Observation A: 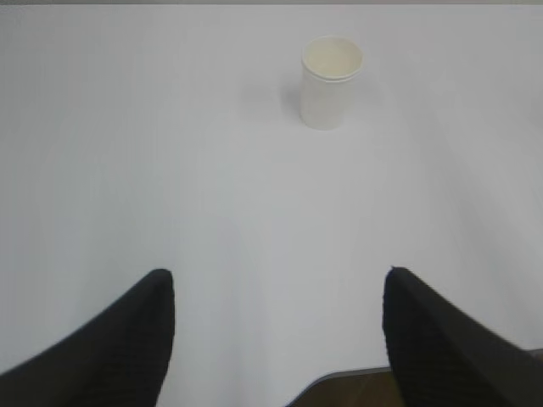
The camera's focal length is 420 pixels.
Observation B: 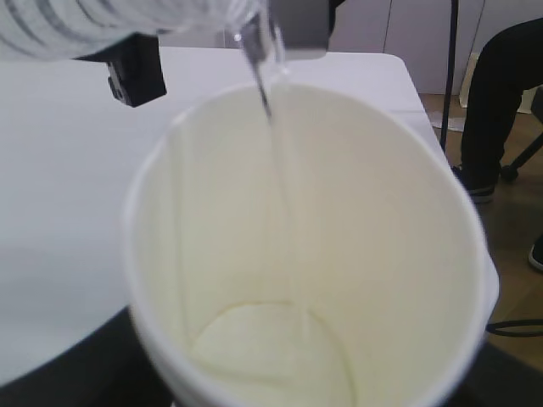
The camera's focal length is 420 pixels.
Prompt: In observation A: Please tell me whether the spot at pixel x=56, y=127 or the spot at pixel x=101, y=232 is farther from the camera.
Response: spot at pixel x=56, y=127

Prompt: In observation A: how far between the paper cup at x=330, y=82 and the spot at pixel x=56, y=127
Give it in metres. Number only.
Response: 0.316

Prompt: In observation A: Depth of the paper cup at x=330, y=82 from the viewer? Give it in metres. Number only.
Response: 0.439

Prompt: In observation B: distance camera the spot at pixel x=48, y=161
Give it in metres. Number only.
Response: 0.347

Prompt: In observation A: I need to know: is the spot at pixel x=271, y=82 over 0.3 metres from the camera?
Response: Yes

